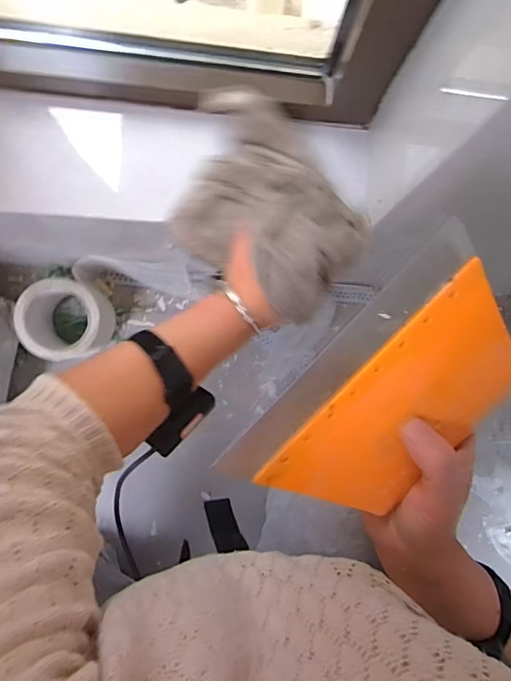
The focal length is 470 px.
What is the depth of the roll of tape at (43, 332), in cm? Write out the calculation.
Opposite edges: (12, 320), (116, 320)
True size ≈ 15.1 cm
Apparent size = 116 - 12 = 104 px
Distance from the camera = focal length · true size / apparent size = 470 · 15.1 / 104 = 68.2 cm
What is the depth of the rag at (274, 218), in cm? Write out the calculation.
Opposite edges: (201, 105), (367, 230)
True size ≈ 19.9 cm
Apparent size = √((367 - 201)² + (230 - 105)²) = 208 px
Distance from the camera = focal length · true size / apparent size = 470 · 19.9 / 208 = 45.0 cm
